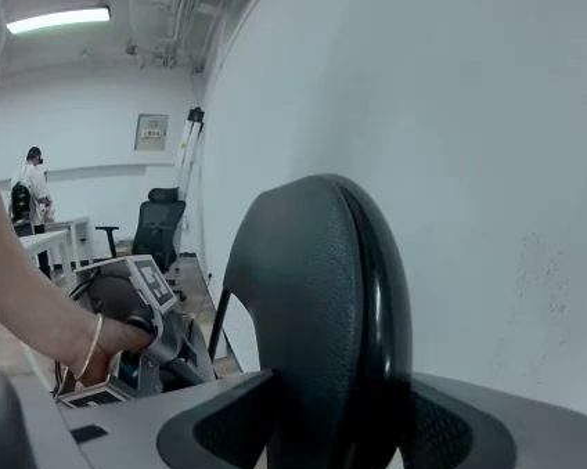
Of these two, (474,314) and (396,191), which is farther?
(396,191)

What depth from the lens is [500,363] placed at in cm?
10.7

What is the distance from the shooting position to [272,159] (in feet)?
1.775

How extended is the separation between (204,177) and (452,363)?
221.5 cm

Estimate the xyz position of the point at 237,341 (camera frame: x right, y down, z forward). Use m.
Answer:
(-0.319, 0.562, 1.035)

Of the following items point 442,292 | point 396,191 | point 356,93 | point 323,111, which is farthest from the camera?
point 323,111

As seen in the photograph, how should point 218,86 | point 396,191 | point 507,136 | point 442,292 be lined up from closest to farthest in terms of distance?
1. point 507,136
2. point 442,292
3. point 396,191
4. point 218,86

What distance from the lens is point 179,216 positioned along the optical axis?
1.941m

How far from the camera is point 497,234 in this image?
0.127 metres

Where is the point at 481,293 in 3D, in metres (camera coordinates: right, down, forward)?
(0.167, 0.049, 0.136)

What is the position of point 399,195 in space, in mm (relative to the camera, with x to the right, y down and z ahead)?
(119, -48, 221)

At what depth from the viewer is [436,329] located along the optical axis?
0.567ft

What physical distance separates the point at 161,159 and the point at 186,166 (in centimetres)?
119.5

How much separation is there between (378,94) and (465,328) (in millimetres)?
301

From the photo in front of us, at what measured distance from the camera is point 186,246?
10.326 ft

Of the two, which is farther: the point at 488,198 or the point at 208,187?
the point at 208,187

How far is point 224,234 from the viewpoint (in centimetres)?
109.5

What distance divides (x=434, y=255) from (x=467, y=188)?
0.074m

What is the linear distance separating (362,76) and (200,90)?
3.897m

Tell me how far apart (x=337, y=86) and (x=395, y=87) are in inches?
5.02

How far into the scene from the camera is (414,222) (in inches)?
8.02

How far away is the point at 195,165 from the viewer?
2543 millimetres

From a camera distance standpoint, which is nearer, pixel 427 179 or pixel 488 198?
pixel 488 198
